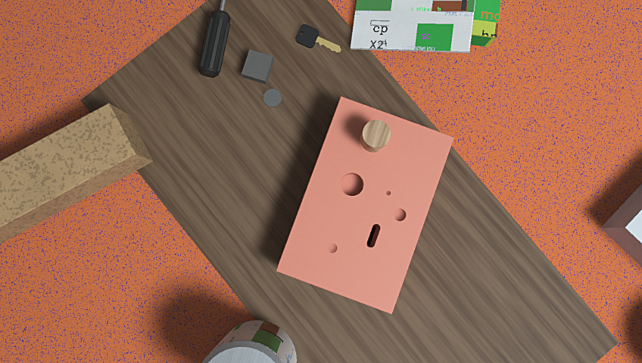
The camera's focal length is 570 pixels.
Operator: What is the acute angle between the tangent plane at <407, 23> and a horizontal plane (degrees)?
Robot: 17 degrees
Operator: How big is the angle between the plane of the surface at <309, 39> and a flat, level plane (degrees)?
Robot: 0 degrees
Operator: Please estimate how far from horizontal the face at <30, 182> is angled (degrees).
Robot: 0 degrees
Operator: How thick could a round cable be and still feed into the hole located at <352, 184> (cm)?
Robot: 2.1 centimetres
